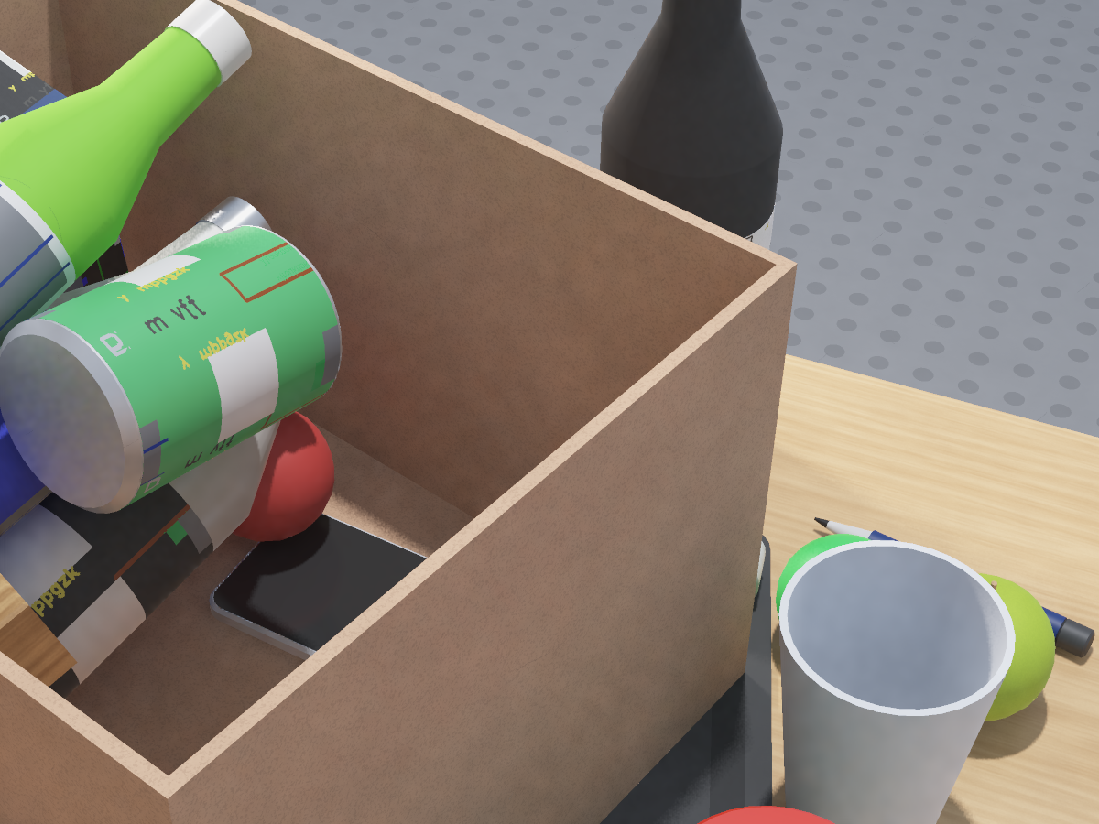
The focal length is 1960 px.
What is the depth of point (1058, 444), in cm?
95.1
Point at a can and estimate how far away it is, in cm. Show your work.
Location: (168, 366)
Endpoints: (13, 442), (330, 297)
Apparent size = sqrt((330 - 13)^2 + (442 - 297)^2) = 349 px
Real size: about 12.6 cm
Depth = focal length * real size / apparent size = 1960 * 12.6 / 349 = 70.8 cm
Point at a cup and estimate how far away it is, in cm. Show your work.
Location: (891, 656)
Endpoints: (781, 682), (1002, 682)
Apparent size = 1002 - 781 = 221 px
Real size: about 7.9 cm
Depth = focal length * real size / apparent size = 1960 * 7.9 / 221 = 70.1 cm
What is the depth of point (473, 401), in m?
0.851
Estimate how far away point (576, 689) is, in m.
0.699
